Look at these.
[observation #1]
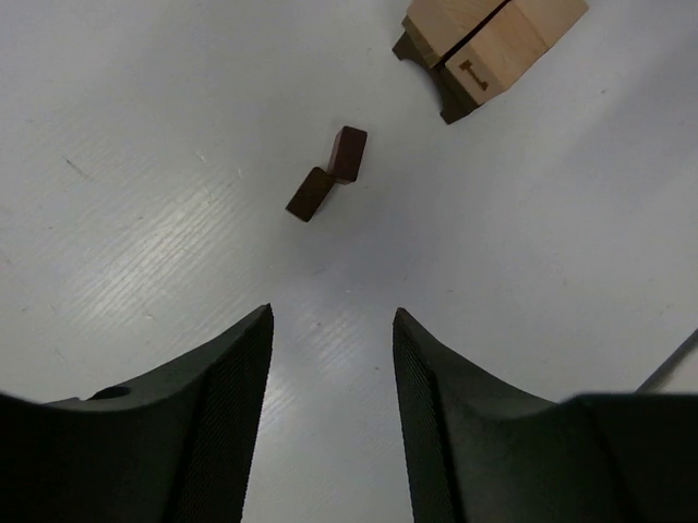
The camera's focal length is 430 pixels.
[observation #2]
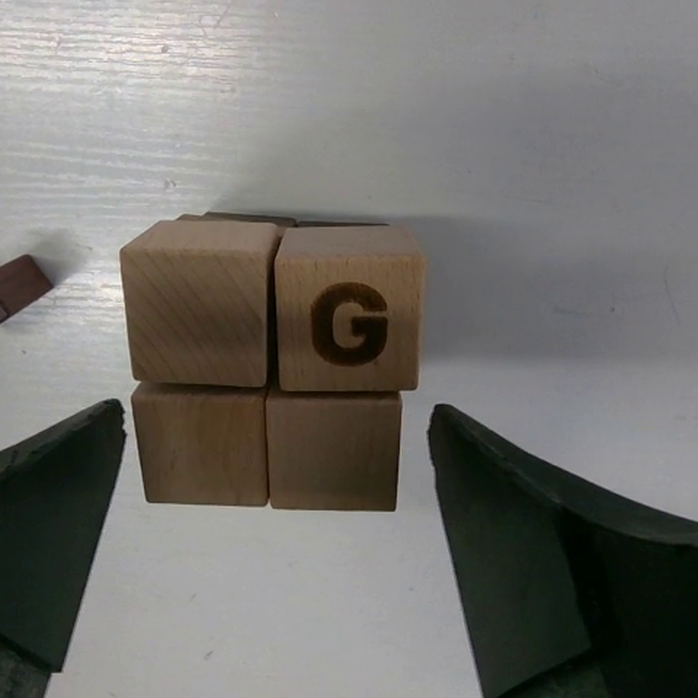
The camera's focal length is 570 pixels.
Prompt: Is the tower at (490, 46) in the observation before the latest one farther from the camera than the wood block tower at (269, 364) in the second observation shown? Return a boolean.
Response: True

